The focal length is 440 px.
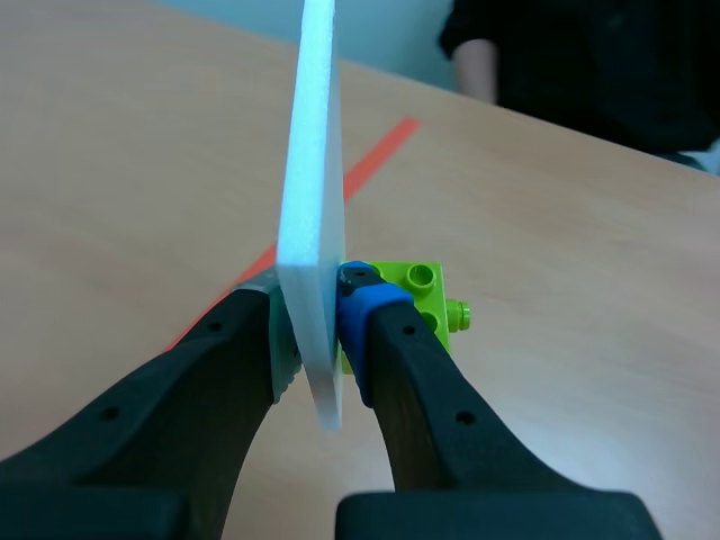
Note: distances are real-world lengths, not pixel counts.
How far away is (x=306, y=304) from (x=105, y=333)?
228 mm

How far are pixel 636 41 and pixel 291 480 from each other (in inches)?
27.09

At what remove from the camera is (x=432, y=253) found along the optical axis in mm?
337

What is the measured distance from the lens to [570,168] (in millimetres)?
451

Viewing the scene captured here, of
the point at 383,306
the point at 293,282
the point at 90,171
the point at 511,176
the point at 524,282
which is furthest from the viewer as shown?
the point at 511,176

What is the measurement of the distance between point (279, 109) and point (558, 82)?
435 millimetres

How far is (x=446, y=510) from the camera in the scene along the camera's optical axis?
45 millimetres

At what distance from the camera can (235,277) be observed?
0.979ft

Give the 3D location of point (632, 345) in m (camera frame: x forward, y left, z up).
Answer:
(0.295, -0.180, -0.053)

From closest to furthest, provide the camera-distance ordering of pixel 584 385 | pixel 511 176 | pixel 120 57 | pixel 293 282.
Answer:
1. pixel 293 282
2. pixel 584 385
3. pixel 511 176
4. pixel 120 57

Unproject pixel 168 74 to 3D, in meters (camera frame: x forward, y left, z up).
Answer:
(0.498, 0.227, 0.221)

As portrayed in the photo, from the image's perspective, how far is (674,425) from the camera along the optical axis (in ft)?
0.84

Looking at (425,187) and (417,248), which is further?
(425,187)

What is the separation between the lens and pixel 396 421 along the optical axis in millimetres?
84

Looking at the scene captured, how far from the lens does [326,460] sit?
22.1cm

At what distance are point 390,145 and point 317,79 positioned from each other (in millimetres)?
366

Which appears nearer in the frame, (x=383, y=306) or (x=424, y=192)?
(x=383, y=306)

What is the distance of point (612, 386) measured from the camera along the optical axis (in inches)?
10.64

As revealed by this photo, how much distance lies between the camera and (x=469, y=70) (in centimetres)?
71.3

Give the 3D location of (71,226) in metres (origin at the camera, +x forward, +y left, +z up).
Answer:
(0.315, 0.214, 0.030)

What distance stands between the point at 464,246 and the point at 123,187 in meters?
0.28

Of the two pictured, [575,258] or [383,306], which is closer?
[383,306]

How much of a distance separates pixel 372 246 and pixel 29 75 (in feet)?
1.41
